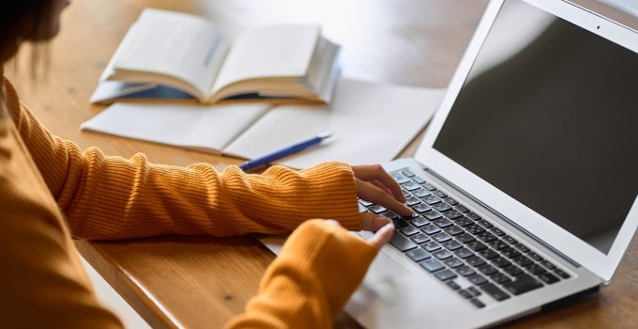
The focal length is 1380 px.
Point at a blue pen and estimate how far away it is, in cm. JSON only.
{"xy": [284, 152], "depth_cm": 177.1}
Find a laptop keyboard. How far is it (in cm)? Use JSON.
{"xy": [463, 246], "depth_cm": 155.2}
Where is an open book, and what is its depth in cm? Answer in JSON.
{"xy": [286, 125], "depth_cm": 185.8}
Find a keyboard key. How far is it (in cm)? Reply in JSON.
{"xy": [523, 285], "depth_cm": 148.8}
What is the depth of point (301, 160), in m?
1.776
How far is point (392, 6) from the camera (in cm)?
225.9
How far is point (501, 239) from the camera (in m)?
1.568
